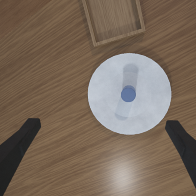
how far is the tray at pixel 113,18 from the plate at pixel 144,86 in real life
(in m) Roughly 0.17 metres in a straight line.
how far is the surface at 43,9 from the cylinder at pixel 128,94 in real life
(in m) Roughly 0.29 metres in a straight line.
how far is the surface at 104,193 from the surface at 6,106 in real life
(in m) Roughly 0.38 metres in a straight line.
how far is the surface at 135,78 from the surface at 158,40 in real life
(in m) Roughly 0.10 metres in a straight line.
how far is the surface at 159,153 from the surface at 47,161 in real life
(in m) Roughly 0.33 metres in a straight line.
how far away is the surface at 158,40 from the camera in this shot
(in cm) Somewhere near 36 centimetres.
